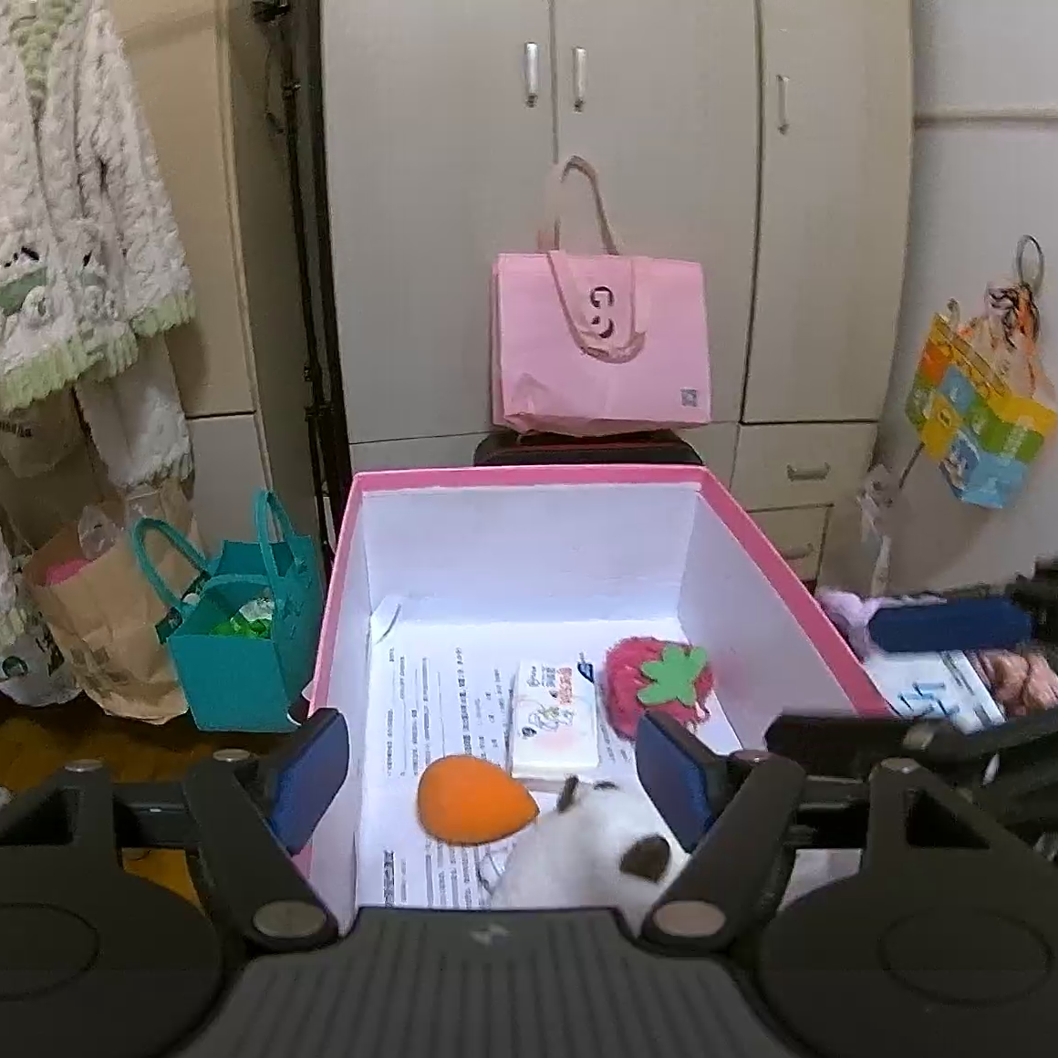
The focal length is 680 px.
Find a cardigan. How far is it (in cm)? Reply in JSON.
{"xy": [22, 249], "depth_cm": 61.7}
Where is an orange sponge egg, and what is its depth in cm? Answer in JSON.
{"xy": [468, 800], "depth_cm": 27.6}
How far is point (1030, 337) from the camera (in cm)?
73.1
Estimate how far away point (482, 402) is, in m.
1.092
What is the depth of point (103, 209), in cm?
78.6
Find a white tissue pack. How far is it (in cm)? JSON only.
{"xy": [554, 698], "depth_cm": 34.4}
